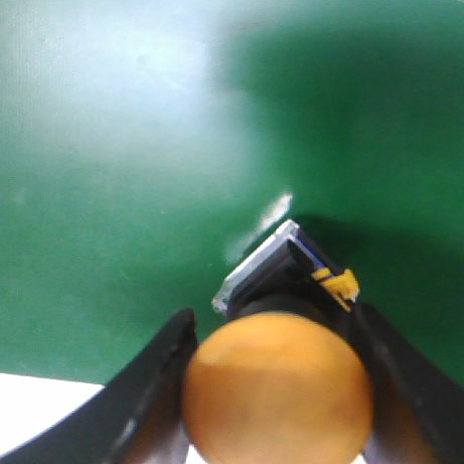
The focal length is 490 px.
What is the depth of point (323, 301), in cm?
12.7
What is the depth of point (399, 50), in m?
0.15
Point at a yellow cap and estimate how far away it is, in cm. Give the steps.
Pixel: (279, 389)
Edge pixels: (184, 387), (369, 387)
Size in pixels = 369 - 184 = 185 px
Real size ≈ 3.4 cm
Depth = focal length · real size / size in pixels = 490 · 3.4 / 185 = 9.0 cm
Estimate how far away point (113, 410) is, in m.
0.07
